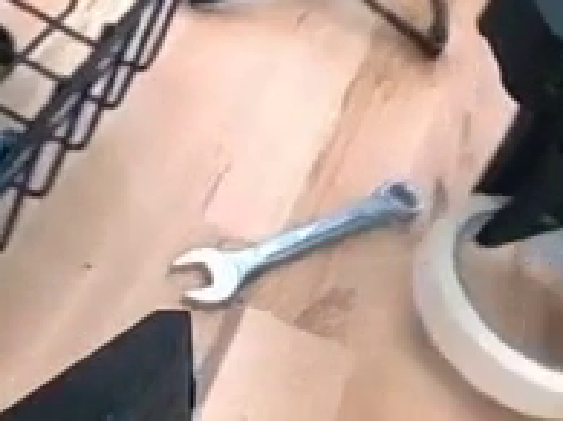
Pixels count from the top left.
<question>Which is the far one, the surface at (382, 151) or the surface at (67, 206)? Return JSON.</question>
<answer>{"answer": "surface at (382, 151)"}</answer>
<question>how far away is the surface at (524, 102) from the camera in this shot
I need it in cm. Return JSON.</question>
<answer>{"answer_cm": 31.4}</answer>
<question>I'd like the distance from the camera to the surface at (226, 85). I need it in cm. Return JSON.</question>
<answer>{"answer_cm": 45.0}</answer>
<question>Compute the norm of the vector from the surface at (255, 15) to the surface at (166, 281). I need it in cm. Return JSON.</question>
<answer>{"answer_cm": 18.7}</answer>
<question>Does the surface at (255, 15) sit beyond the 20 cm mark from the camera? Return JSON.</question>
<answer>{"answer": true}</answer>
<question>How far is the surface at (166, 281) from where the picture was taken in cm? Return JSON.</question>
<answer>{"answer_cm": 36.3}</answer>
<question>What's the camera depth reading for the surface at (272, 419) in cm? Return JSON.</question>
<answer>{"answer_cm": 33.6}</answer>
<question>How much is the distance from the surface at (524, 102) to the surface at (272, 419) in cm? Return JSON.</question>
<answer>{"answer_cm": 14.2}</answer>
